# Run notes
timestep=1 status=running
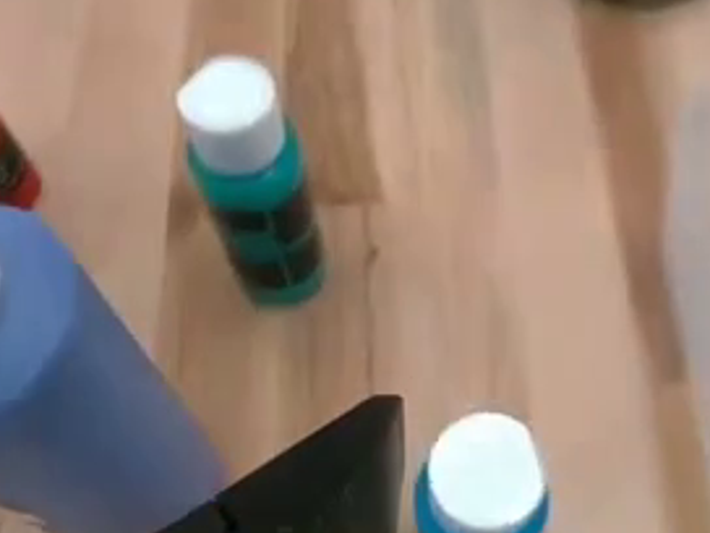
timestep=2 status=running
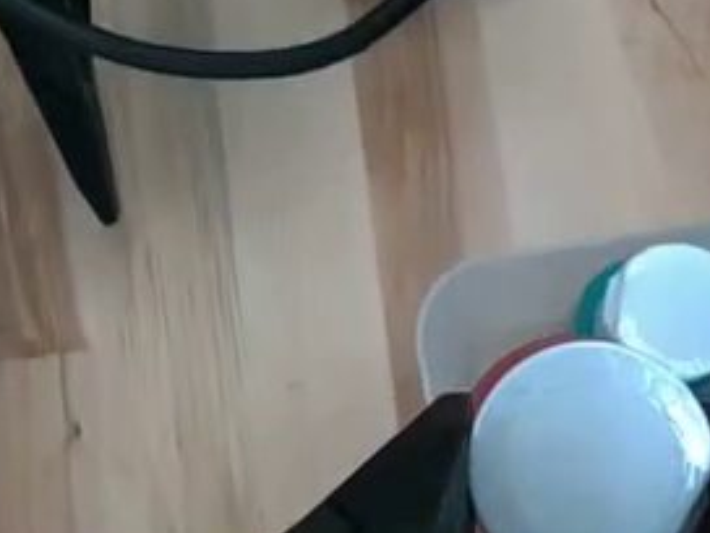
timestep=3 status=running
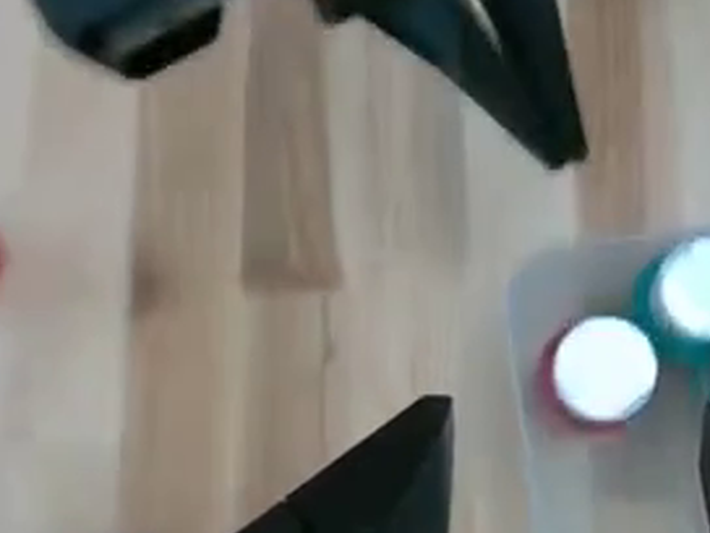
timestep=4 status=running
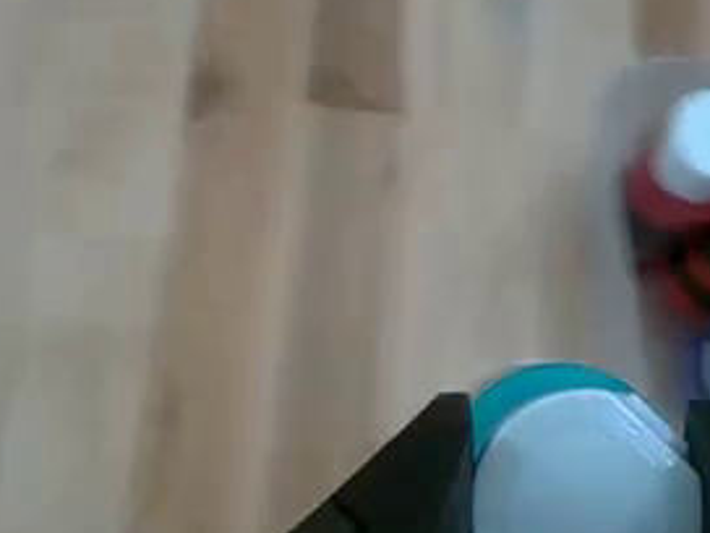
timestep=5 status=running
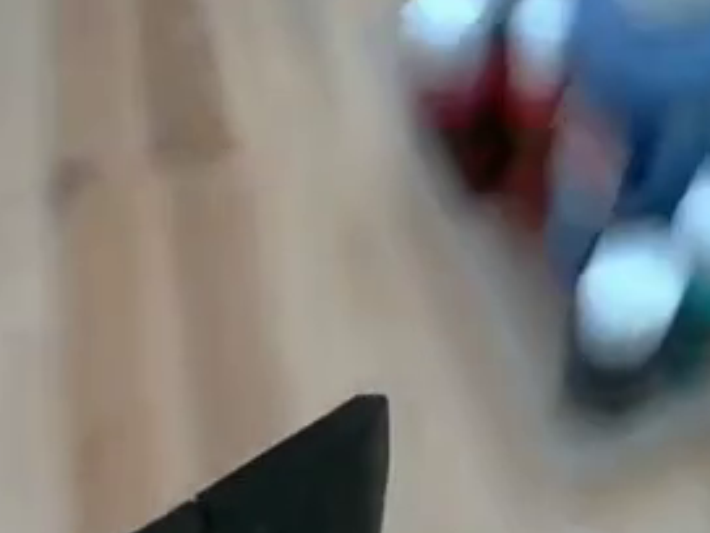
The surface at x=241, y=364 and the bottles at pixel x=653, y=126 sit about 18.4 centimeters from each other.
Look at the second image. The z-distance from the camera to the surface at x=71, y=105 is 23.6 centimeters.
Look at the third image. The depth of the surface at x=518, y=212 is 32.8 centimeters.
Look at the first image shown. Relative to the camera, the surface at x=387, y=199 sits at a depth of 34.2 centimeters.
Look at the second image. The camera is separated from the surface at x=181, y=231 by 28.0 centimeters.
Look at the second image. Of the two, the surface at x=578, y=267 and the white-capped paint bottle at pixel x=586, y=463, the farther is the surface at x=578, y=267.
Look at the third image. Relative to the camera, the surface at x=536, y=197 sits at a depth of 32.8 centimeters.
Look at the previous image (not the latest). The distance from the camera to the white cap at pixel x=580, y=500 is 9.3 centimeters.
